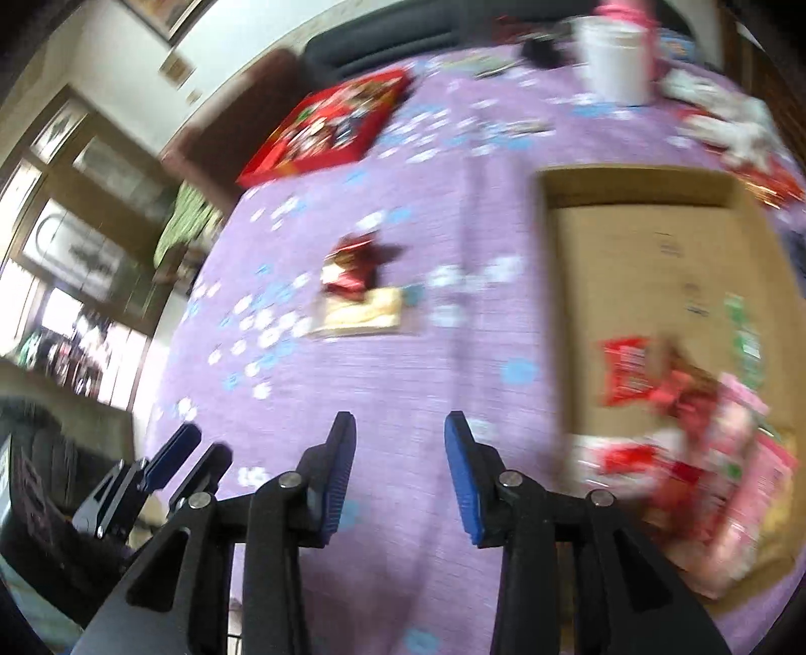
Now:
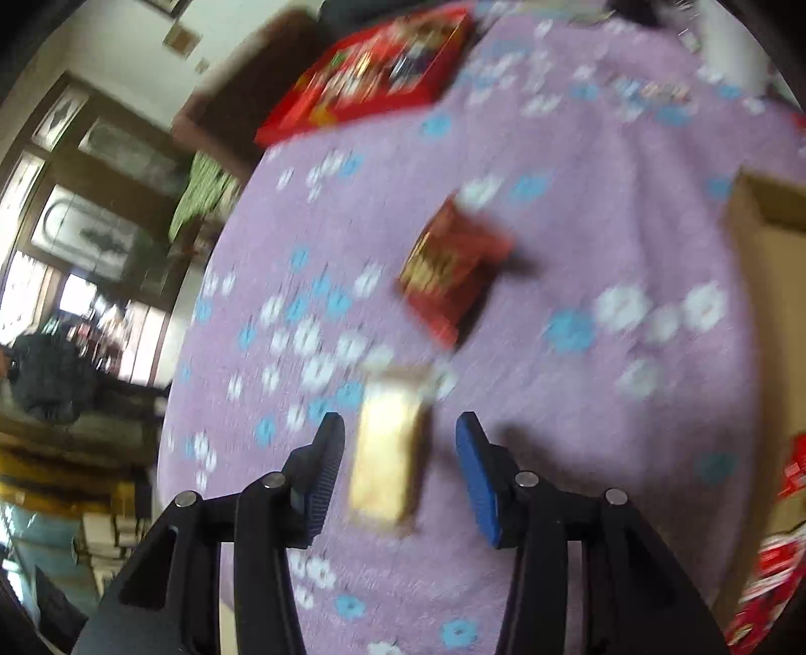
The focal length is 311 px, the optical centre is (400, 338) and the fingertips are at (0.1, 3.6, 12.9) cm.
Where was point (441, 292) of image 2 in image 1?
[342, 280]
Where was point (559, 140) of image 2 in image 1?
[428, 180]
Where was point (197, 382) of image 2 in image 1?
[187, 358]
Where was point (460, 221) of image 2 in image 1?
[356, 240]
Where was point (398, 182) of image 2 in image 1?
[328, 217]
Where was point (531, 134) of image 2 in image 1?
[411, 179]
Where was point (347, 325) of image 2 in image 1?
[288, 307]
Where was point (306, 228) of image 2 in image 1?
[269, 251]
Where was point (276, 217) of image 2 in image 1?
[250, 242]
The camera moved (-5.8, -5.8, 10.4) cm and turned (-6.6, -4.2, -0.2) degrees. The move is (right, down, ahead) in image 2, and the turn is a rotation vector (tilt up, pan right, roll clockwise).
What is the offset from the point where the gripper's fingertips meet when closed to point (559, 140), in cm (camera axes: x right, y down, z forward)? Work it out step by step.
Match in image 1: (428, 180)
Lens distortion: too large to triangulate
Depth by eye: about 15.4 cm
Right of the camera: about 10.6 cm
Down from the camera: about -13.1 cm
Offset = (right, down, depth) - fingertips = (10.6, -13.1, 15.4) - (0.1, 3.6, 12.9) = (10.5, -16.7, 2.5) cm
If I closed now, would that point be between the fingertips? no
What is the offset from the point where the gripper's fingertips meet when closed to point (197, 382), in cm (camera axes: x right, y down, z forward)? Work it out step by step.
Match in image 1: (187, 358)
Lens distortion: significant, but it mostly cancels in the depth
With the camera's turn undone = (187, 358) rotated by (6.6, 4.2, 0.2) degrees = (219, 321)
Parallax in y = 321 - 382 = -61 px
Pixels from centre = 321 - 338 = -17 px
Depth = (focal length * move down - pixels from centre * move ahead) / parallax = (311 * (-5.8) - (-17) * 10.4) / (-61) = (-1803.8 - (-176.8)) / (-61) = -1627 / (-61) = 26.7 cm
Right of the camera: about -20.8 cm
Down from the camera: about 4.5 cm
Offset = (right, down, depth) - fingertips = (-20.8, 4.5, 26.7) - (0.1, 3.6, 12.9) = (-20.9, 0.9, 13.8) cm
If I closed now, would that point be between the fingertips? no
